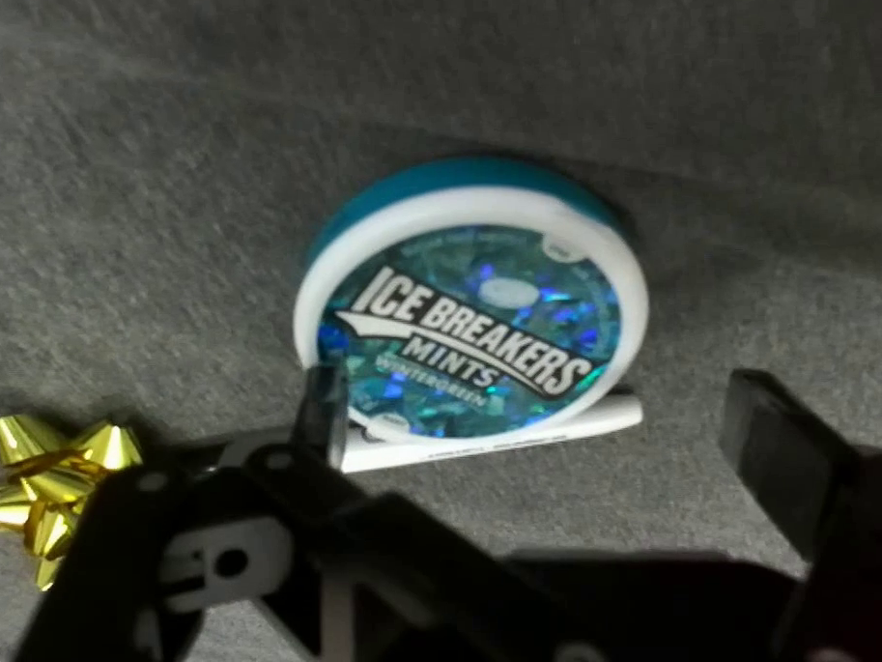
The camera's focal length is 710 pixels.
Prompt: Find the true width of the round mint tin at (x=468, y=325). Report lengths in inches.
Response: Roughly 3.0 inches

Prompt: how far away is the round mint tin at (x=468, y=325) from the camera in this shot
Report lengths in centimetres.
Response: Roughly 15.7 centimetres

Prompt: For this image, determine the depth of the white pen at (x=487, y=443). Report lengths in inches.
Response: Roughly 7.4 inches

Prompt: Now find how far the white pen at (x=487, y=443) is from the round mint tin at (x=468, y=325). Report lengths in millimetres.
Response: Roughly 45 millimetres

